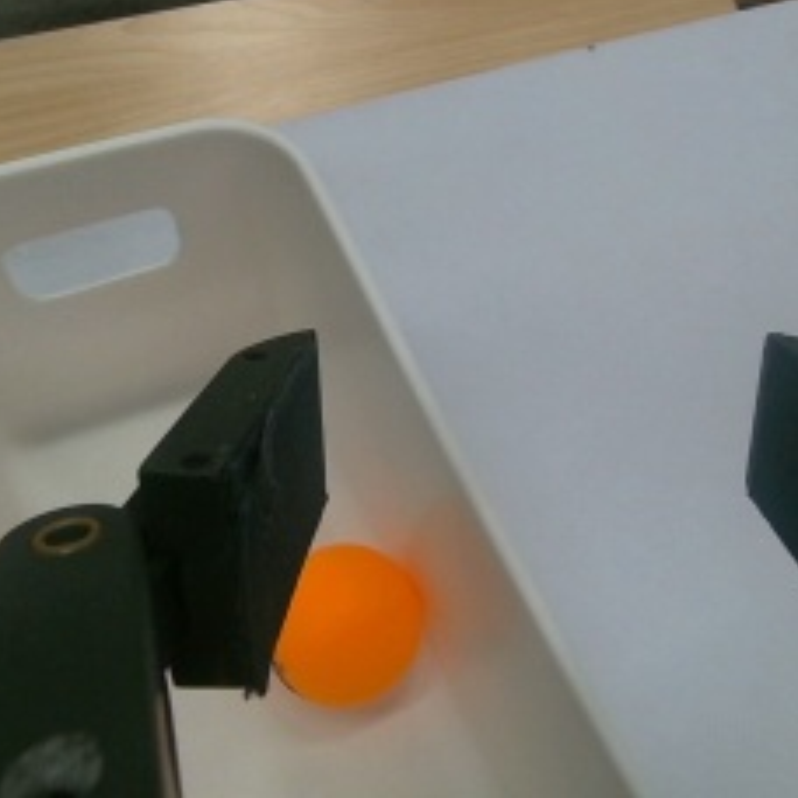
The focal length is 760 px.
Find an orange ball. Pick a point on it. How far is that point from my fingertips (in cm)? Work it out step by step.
Where the fingertips would meet: at (530, 391), depth ≈ 11.2 cm
Orange ball: at (351, 624), depth ≈ 20.0 cm
Ahead = object depth − fingertip depth = 20.0 − 11.2 = 8.8 cm
Right of the fingertips ≈ -3.9 cm
Down from the fingertips ≈ 6.3 cm
Total distance = √(ahead² + right² + down²) = √(8.8² + (-3.9)² + 6.3²) = 11.5 cm
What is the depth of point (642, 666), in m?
0.23
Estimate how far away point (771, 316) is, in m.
0.30
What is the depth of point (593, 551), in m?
0.25
